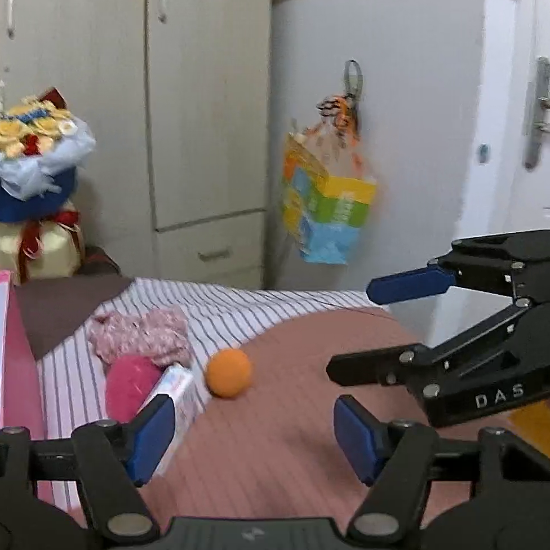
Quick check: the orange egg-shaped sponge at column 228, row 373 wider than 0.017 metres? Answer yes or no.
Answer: yes
